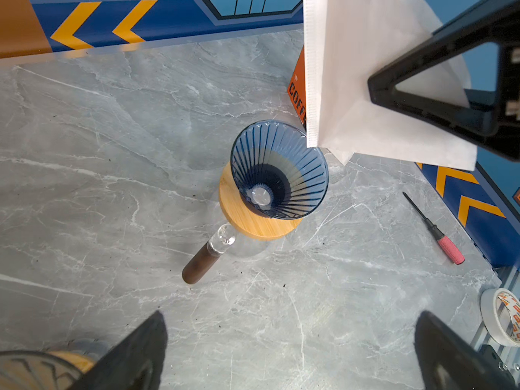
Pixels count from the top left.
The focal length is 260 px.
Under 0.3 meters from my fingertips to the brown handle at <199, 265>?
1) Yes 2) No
1
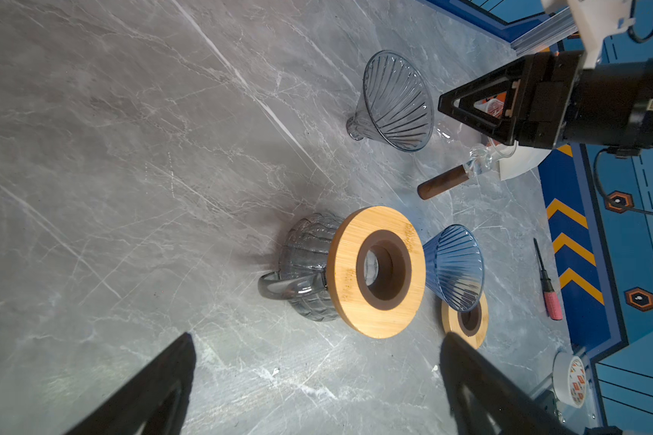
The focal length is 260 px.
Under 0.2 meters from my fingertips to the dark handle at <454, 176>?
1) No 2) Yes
1
